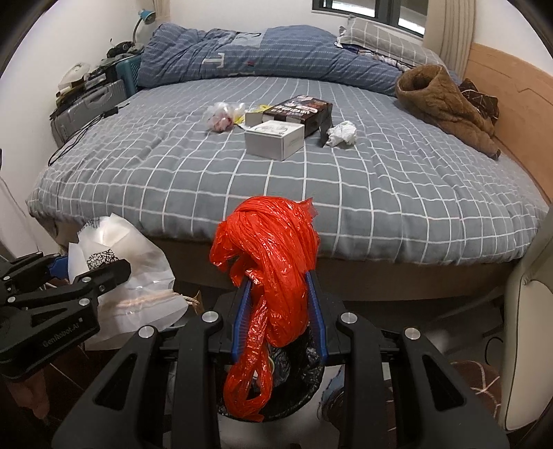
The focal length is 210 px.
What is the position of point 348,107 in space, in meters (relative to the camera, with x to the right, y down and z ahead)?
(0.208, -0.365, 0.566)

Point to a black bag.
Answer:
[294, 380]

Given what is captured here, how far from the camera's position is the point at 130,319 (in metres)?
0.11

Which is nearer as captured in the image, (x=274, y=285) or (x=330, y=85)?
(x=274, y=285)

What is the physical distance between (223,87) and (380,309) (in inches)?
41.92

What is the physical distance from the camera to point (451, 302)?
0.56 meters

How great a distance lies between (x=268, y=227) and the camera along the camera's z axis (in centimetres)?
12.2

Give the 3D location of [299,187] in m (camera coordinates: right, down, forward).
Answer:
(0.024, -0.049, 0.275)

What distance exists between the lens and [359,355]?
55 mm

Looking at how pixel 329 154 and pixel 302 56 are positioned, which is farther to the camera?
pixel 302 56

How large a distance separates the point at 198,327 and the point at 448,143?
706mm

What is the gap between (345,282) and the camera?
0.37m

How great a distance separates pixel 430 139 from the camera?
1.469ft

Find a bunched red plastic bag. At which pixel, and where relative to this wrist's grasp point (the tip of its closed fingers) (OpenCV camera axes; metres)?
[272,262], offset (-0.005, -0.018, -0.021)

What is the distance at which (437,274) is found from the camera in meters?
0.34

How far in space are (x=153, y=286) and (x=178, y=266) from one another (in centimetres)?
28.6

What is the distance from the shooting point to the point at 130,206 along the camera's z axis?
281 mm

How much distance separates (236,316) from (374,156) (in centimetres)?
36.8

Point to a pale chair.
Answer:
[528, 311]

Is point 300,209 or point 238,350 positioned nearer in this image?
point 238,350
